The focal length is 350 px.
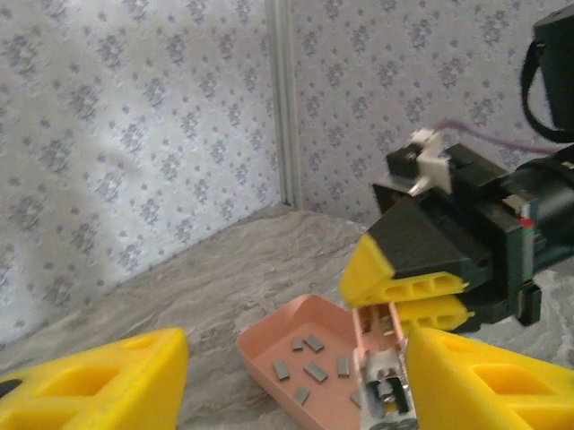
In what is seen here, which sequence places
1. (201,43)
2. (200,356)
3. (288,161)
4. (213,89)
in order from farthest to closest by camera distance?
(288,161) > (213,89) > (201,43) > (200,356)

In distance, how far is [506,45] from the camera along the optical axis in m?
0.537

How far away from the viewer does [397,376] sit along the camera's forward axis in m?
0.158

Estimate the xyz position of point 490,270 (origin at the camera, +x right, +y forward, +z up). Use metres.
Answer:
(0.098, 0.173, -0.027)

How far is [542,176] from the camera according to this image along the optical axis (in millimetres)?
192

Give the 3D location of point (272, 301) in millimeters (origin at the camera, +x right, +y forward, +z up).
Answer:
(-29, 529, -129)

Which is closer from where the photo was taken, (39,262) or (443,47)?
(39,262)

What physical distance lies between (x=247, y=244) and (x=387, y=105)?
1.266ft

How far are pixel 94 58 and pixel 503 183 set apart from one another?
0.558 metres

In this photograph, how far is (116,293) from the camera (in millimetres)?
571

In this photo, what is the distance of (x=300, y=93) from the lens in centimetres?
79.9

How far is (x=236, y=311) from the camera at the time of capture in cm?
51.2

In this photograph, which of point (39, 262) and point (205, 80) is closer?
point (39, 262)

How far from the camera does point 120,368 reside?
0.222ft

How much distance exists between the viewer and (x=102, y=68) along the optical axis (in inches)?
20.41

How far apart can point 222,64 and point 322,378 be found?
0.589 m

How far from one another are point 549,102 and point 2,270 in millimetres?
612

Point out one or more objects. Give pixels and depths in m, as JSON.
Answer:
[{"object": "stapler", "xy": [384, 385], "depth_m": 0.158}, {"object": "staples", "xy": [314, 370], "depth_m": 0.398}, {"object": "tray", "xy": [256, 349], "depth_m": 0.425}]
